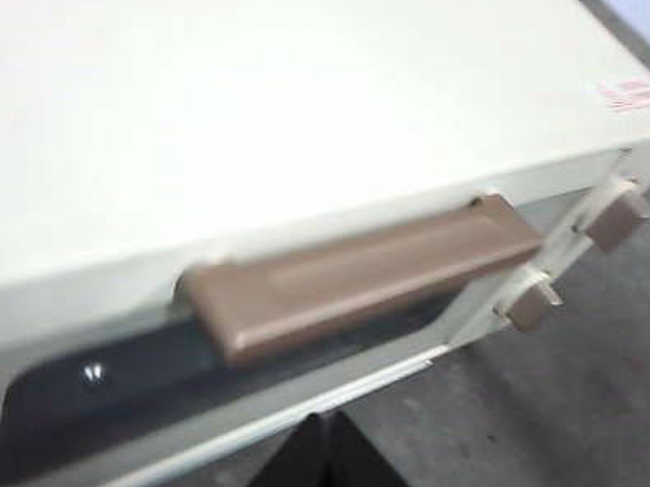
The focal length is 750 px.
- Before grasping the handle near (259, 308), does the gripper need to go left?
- Yes
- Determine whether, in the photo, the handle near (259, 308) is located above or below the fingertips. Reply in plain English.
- The handle near (259, 308) appears above the fingertips in the photo.
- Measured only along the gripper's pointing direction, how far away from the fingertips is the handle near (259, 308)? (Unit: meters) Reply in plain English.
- Moving straight along its axis, the tool tip reaches the level of the handle near (259, 308) after 0.079 m.
